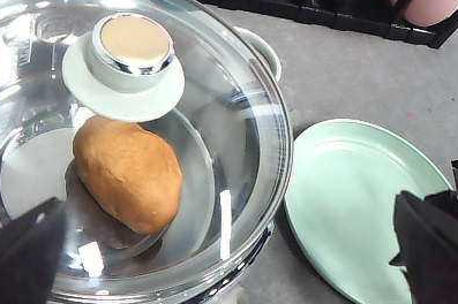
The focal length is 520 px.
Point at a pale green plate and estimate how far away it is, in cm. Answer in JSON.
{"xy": [352, 168], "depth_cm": 55.7}
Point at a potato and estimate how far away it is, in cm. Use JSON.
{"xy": [128, 166], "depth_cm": 34.8}
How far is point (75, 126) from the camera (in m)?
0.433
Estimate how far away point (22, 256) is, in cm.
10.2
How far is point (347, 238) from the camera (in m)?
0.497
